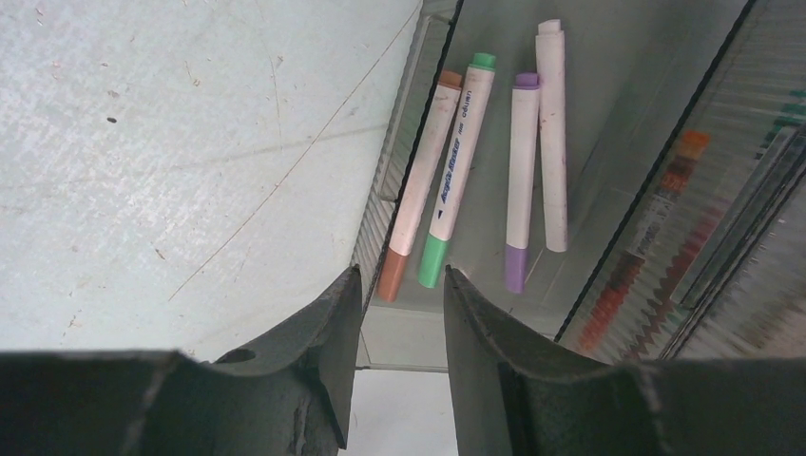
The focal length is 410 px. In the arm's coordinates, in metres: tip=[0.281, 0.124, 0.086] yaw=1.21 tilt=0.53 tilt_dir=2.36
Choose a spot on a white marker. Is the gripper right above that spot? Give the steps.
White marker: at (527, 81)
Going straight down, the gripper lands at: (379, 226)
Error right in the image: about 0.076 m
Error up in the image: about 0.062 m
Image right, in the arm's axes = (cos(yaw), sin(yaw)) = (cos(1.21), sin(1.21)) = (0.353, 0.936)
Image up, in the arm's axes = (-sin(yaw), cos(yaw)) = (-0.936, 0.353)
Move = error right * image right + error up * image up = 0.076 * (0.353, 0.936) + 0.062 * (-0.936, 0.353) = (-0.031, 0.093) m
New position = tip + move = (0.281, 0.124) + (-0.031, 0.093) = (0.250, 0.217) m
Distance to move = sqrt((-0.031)^2 + 0.093^2) = 0.098 m
Lined up (within 0.02 m)? 0.098 >= 0.02, so no
